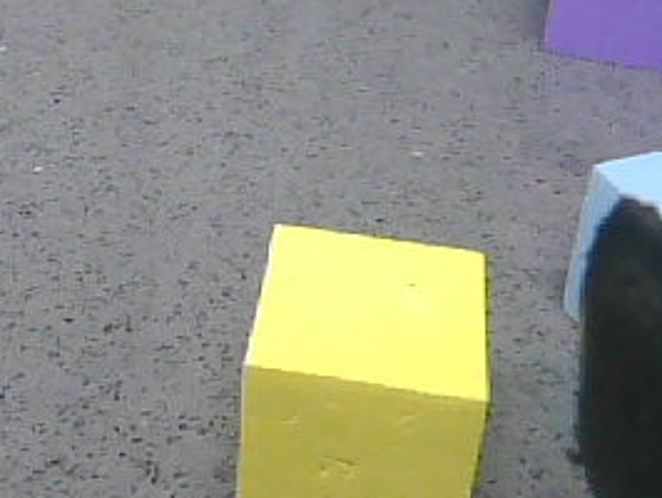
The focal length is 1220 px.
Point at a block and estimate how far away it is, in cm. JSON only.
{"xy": [367, 374], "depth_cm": 30.1}
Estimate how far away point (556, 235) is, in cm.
45.4
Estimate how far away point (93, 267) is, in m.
0.435
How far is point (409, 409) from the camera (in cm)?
30.0
